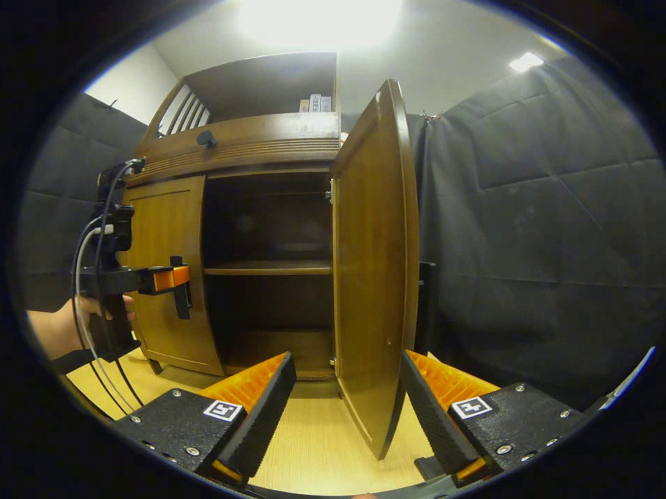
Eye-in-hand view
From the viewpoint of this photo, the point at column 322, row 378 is 17.3 inches away.
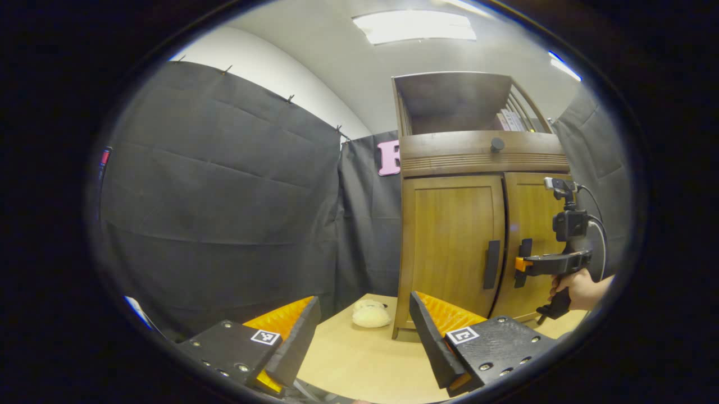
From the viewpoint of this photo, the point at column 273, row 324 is 2.9 inches away.
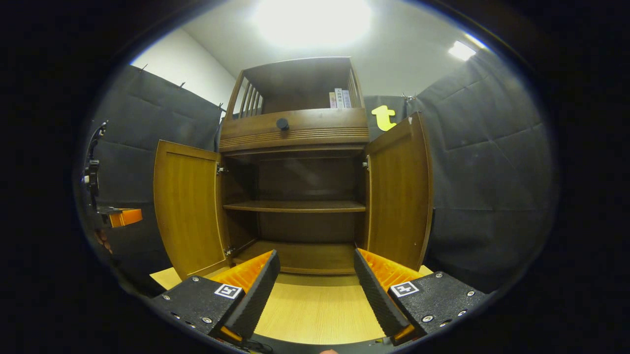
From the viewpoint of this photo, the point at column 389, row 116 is 44.2 inches away.
